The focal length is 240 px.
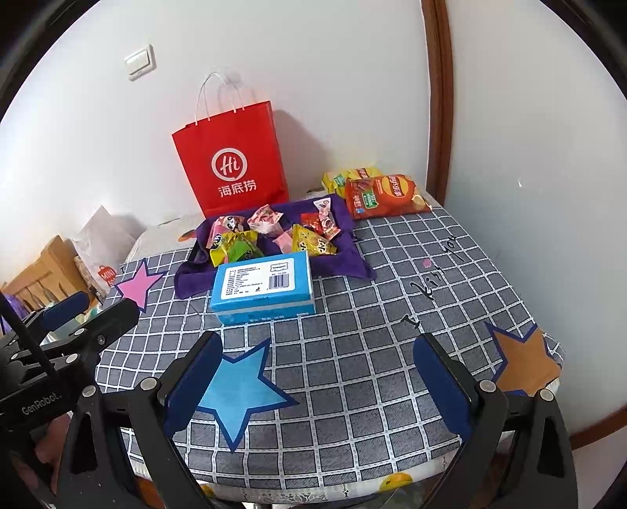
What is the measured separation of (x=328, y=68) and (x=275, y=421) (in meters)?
0.73

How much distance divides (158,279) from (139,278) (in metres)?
0.08

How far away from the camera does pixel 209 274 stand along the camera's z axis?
413 mm

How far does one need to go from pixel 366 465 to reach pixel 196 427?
22.3 cm

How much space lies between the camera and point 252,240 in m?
0.48

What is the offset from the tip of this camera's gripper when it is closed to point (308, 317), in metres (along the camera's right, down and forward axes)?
(-0.015, 0.040, 0.231)

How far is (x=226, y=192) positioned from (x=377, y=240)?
373mm

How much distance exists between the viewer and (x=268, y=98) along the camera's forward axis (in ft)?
1.63

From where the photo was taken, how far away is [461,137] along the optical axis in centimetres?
52.5

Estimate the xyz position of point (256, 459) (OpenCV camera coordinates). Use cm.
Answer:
(-7.3, 22.9, 21.2)

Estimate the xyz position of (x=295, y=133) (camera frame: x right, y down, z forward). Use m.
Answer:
(-0.061, -0.357, 0.574)

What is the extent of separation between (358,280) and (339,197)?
22.8 centimetres

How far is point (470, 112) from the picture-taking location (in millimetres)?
441

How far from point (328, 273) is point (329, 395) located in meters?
0.21

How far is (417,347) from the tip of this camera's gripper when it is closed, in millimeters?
53

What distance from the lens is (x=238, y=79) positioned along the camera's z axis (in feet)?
1.45

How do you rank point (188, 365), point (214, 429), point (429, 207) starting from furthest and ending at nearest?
point (429, 207) → point (214, 429) → point (188, 365)

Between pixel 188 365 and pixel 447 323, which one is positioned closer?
pixel 188 365

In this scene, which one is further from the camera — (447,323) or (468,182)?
(468,182)

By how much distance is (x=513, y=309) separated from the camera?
30.6 cm

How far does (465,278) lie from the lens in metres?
0.37

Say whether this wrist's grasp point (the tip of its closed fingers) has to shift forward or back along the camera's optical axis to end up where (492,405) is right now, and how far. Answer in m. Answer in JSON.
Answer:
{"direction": "back", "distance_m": 0.075}

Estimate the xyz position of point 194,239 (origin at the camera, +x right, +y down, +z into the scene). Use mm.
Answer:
(-319, -70, 565)

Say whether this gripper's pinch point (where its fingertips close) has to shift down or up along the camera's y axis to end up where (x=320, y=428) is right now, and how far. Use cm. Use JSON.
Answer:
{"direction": "down", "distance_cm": 15.8}

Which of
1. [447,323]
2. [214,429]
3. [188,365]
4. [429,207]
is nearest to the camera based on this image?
[188,365]

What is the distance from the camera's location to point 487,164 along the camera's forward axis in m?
0.46

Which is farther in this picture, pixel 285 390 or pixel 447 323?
pixel 447 323
